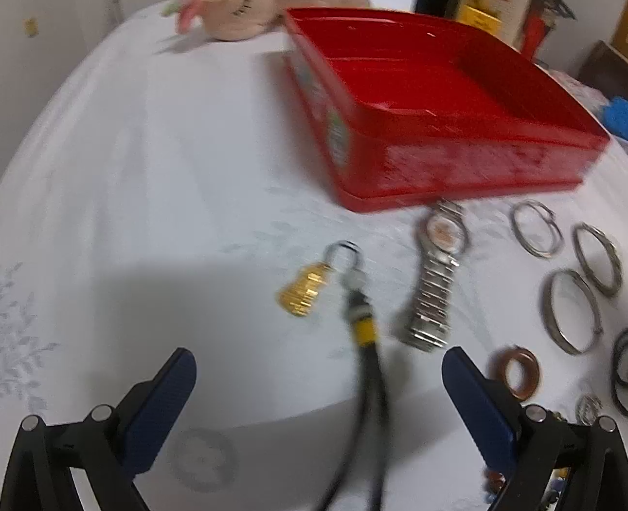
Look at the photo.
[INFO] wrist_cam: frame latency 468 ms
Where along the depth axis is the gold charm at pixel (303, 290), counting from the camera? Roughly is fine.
14 cm.
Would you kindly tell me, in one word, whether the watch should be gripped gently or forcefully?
Gently
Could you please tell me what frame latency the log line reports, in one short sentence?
The reported frame latency is 468 ms.
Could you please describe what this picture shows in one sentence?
A gripper is held over a white cloth-covered surface with a watch, several rings, a dark cord with a gold-coloured charm, and an open red container.
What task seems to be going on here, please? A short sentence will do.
The gripper seems to be picking up or sorting small pieces of jewellery.
